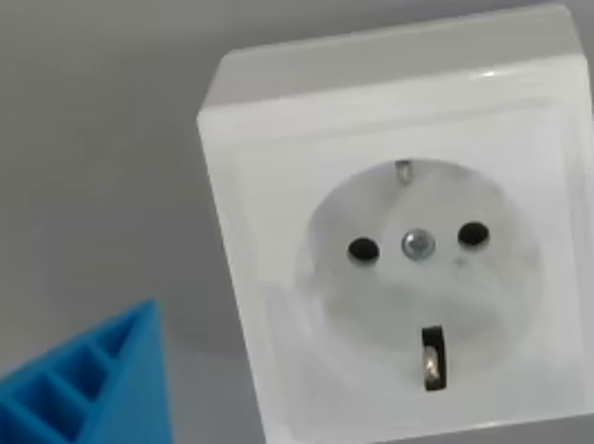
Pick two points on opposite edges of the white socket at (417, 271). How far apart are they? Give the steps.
Physical size ≈ 7.2 cm
Edge pixels: (383, 30), (441, 432)
Size in pixels = √((441 − 383)² + (432 − 30)²) = 406 px
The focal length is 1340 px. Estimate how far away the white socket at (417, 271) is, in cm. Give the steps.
Depth = focal length × physical size ÷ size in pixels = 1340 × 7.2 ÷ 406 = 23.8 cm
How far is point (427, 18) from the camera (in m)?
0.25
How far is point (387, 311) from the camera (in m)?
0.23
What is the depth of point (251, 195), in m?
0.21
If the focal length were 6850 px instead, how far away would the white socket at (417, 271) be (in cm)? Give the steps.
Depth = focal length × physical size ÷ size in pixels = 6850 × 7.2 ÷ 406 = 121.5 cm
